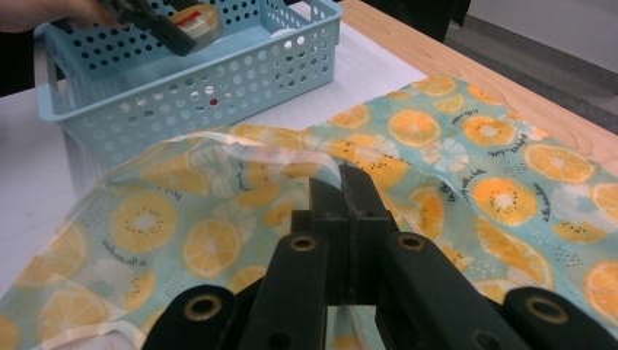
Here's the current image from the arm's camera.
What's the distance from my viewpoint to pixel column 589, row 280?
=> Around 21.6 cm.
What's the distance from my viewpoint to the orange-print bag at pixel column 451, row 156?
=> Around 29.5 cm.
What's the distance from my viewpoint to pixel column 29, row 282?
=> Around 23.6 cm.
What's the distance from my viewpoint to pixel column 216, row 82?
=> Around 29.9 cm.
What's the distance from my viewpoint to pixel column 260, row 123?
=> Around 34.9 cm.
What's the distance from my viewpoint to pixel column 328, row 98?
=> Around 36.7 cm.
